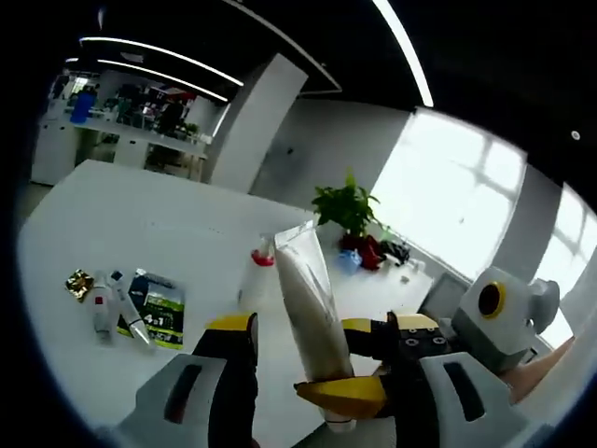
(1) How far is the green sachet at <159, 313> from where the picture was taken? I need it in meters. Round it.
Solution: 0.23 m.
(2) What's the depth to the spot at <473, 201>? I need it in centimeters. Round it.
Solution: 167 cm.
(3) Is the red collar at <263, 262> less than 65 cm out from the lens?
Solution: Yep.
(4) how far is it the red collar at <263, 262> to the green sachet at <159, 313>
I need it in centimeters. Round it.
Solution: 22 cm.
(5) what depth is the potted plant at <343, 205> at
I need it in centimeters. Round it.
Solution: 100 cm.
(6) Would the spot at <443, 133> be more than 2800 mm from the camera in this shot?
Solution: Nope.
